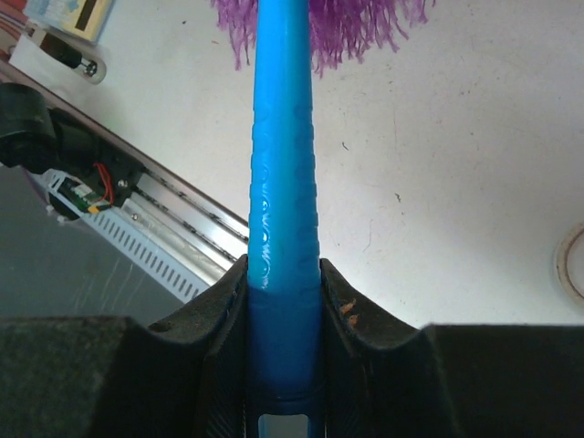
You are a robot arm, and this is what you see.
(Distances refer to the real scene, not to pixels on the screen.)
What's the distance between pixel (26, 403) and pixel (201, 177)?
~0.454 m
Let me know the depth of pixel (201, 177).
~0.468 m
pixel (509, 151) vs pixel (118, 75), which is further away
pixel (118, 75)
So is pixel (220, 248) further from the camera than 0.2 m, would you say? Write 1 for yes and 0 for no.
1
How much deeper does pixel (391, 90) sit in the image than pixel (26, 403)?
~0.367 m
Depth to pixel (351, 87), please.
~0.412 m
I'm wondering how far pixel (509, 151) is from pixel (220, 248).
~0.336 m
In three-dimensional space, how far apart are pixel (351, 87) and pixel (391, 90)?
~0.045 m
